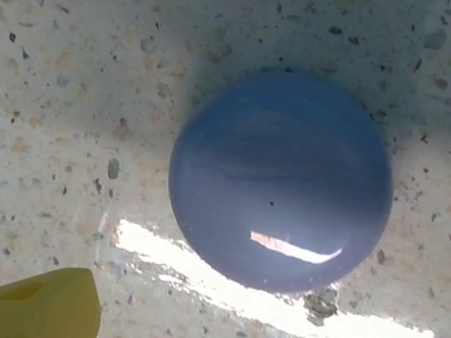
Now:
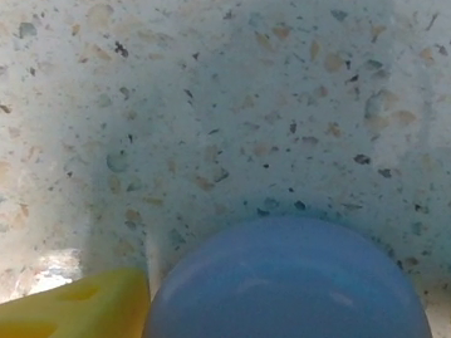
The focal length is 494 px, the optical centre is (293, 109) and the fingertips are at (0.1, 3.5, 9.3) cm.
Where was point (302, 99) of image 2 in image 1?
out of view
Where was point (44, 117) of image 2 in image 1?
[93, 14]
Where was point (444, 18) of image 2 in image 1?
out of view
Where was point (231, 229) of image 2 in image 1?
[232, 84]
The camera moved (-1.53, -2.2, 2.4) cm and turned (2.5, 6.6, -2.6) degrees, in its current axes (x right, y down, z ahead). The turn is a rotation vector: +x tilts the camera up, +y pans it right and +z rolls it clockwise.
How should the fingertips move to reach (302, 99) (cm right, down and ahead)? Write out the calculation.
In image 1: out of view, so can't triangulate
Depth ≈ 8.8 cm
Right of the camera = (x − centre x) × depth / focal length = (302 − 293) × 8.8 / 494 = 0.2 cm
Down from the camera = (y − centre y) × depth / focal length = (99 − 109) × 8.8 / 494 = -0.2 cm
Offset = (right, down, depth) − fingertips = (0.2, -0.2, 8.8) − (0.1, 3.5, 9.3) = (0.1, -3.7, -0.5) cm
Between the fingers? no
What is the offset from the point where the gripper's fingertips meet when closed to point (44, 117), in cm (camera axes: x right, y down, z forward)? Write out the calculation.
In image 1: (93, 14)
Lens distortion: small
Without the rotation = (93, 14) rotated by (-2.5, -6.6, 2.6) degrees = (30, 21)
Shift in y = 21 − 117 = -96 px
Pixels from centre = 21 − 109 = -88 px
Depth = (focal length × move down − pixels from centre × move ahead) / shift = (494 × (-2.2) − (-88) × 2.4) / (-96) = (-1086.8 − (-211.2)) / (-96) = -875.6 / (-96) = 9.1 cm
Right of the camera = (x − centre x) × depth / focal length = (44 − 293) × 9.1 / 494 = -4.6 cm
Down from the camera = (y − centre y) × depth / focal length = (117 − 109) × 9.1 / 494 = 0.1 cm
Offset = (right, down, depth) − fingertips = (-4.6, 0.1, 9.1) − (0.1, 3.5, 9.3) = (-4.7, -3.4, -0.2) cm
Between the fingers? no
